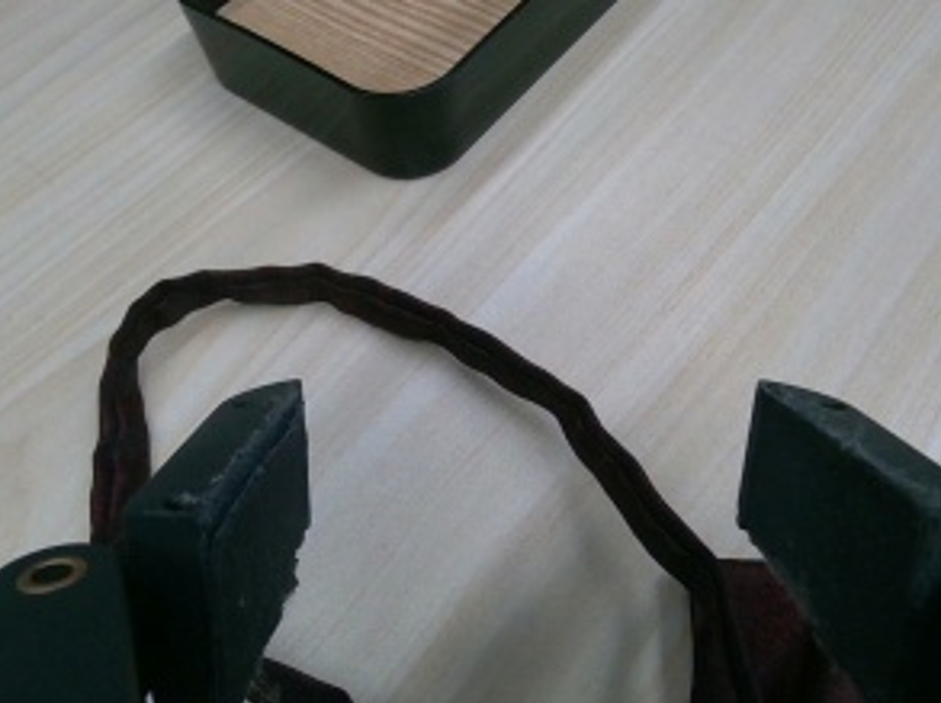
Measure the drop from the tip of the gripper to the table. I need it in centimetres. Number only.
4.7

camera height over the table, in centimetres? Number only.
15.2

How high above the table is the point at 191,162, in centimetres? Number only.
0.0

